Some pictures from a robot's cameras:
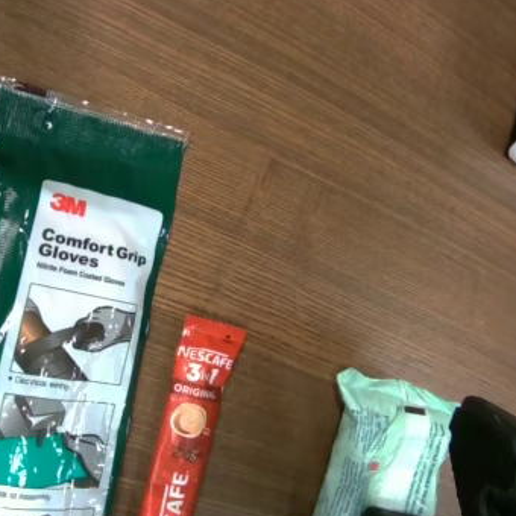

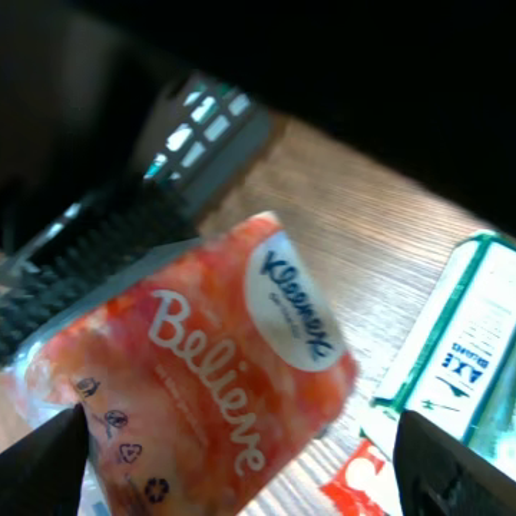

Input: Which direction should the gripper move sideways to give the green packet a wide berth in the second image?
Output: Left
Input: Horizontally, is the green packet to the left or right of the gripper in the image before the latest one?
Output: Left
